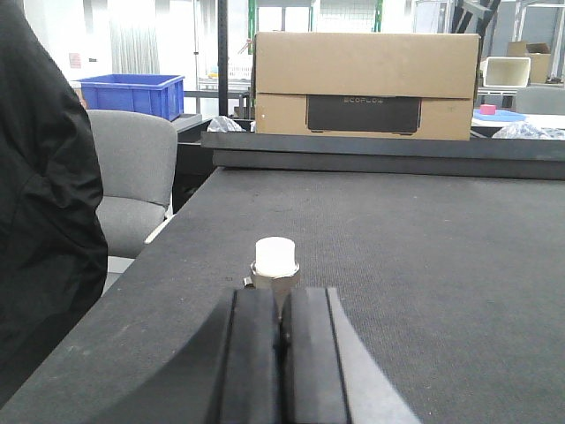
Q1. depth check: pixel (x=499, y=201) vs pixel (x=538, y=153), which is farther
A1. The farther one is pixel (x=538, y=153).

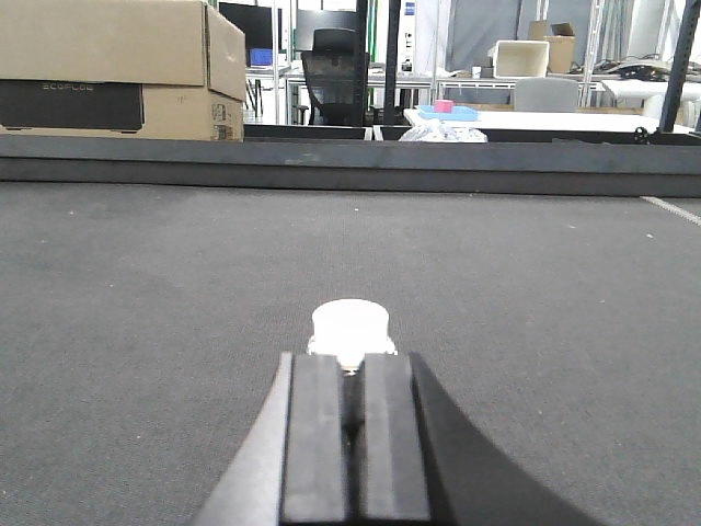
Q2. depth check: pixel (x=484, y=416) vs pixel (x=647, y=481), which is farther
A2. The farther one is pixel (x=484, y=416).

